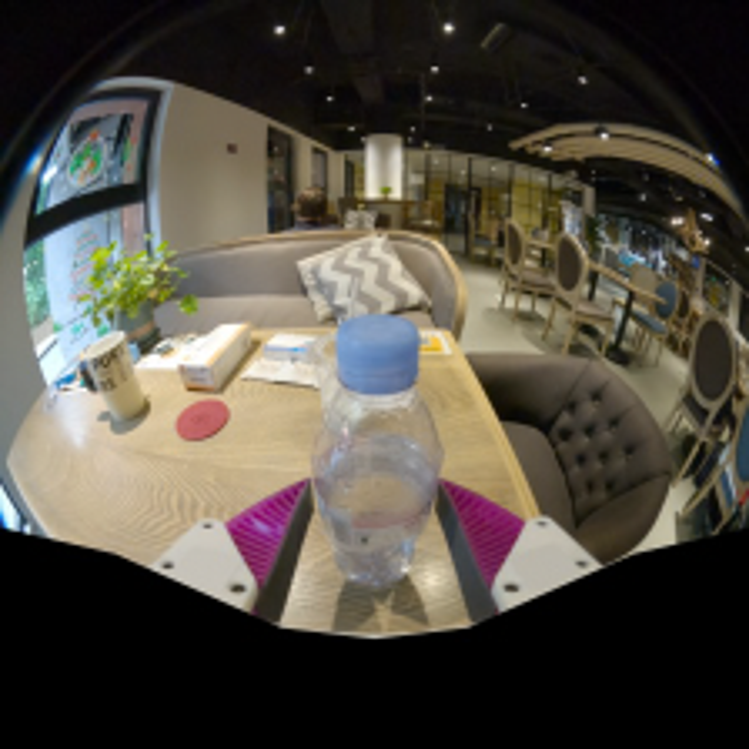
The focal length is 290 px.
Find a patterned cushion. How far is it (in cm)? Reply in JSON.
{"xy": [372, 265], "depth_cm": 121.4}
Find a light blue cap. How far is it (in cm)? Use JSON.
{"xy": [379, 356], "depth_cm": 8.9}
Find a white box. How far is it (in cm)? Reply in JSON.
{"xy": [208, 366], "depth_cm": 40.3}
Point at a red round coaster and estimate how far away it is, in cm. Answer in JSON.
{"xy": [202, 419], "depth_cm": 36.7}
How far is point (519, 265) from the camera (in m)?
2.383
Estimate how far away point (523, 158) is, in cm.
415.9
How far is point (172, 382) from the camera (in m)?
0.443
